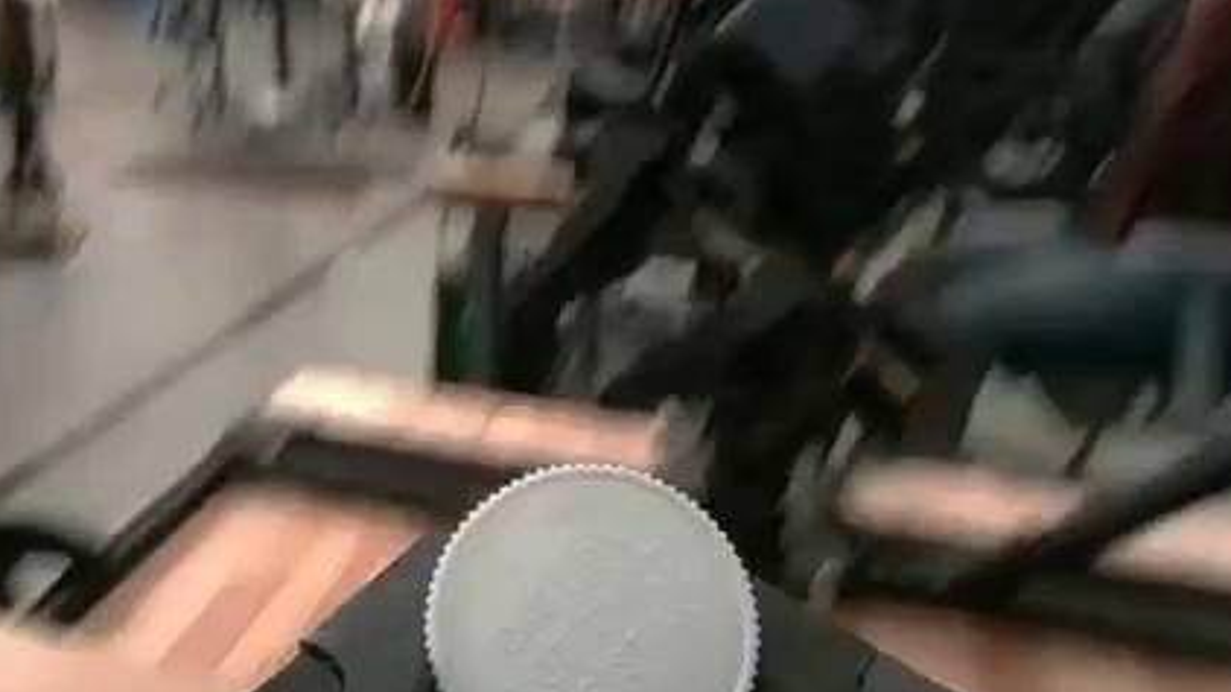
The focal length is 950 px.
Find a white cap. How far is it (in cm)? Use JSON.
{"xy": [593, 626], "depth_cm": 7.5}
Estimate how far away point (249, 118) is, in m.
5.394
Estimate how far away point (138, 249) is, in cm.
381.8
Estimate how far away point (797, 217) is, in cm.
34.8
